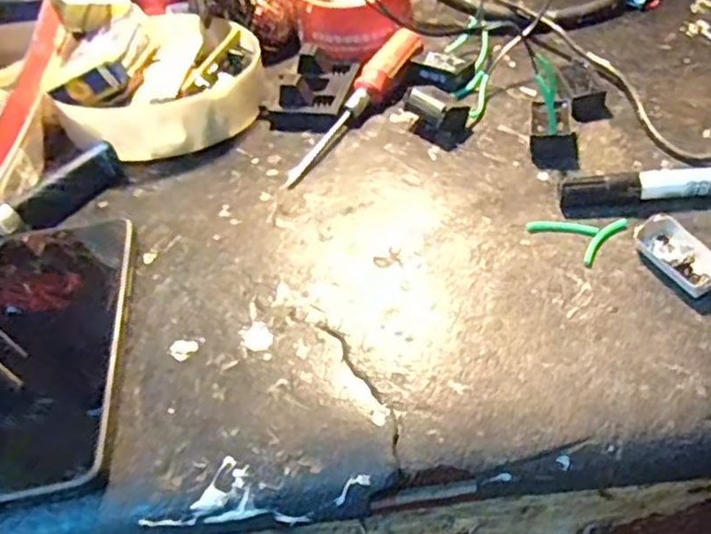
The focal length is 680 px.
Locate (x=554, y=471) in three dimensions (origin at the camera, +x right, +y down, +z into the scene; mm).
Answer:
(88, 91, 287)

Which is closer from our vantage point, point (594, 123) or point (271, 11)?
point (594, 123)

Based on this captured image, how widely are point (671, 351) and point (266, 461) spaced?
0.640 ft

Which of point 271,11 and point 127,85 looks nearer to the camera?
point 127,85

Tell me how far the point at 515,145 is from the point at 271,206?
15.6 centimetres

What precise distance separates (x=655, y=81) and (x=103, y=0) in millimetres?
378

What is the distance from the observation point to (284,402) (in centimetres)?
31.8

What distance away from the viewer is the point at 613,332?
1.052ft

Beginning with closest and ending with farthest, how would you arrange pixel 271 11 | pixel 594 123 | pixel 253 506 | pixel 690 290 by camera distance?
pixel 253 506, pixel 690 290, pixel 594 123, pixel 271 11

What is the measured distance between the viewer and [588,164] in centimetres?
40.5

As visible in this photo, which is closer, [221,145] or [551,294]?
[551,294]

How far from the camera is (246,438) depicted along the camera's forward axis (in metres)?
0.309

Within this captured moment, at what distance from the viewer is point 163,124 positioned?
0.444 m

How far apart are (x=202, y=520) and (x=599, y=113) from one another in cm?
33.7

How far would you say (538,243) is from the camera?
366mm

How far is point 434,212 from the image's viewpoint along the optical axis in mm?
390

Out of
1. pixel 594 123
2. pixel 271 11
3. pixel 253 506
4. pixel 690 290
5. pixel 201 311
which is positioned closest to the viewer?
pixel 253 506

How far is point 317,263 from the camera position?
14.74 inches

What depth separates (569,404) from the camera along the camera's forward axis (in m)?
0.296

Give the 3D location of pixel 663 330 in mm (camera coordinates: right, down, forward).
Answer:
(150, 31, 316)

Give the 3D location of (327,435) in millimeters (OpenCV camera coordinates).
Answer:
(-12, 75, 303)

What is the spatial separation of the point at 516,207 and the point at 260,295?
5.99 inches

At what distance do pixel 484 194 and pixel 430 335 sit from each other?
107 millimetres
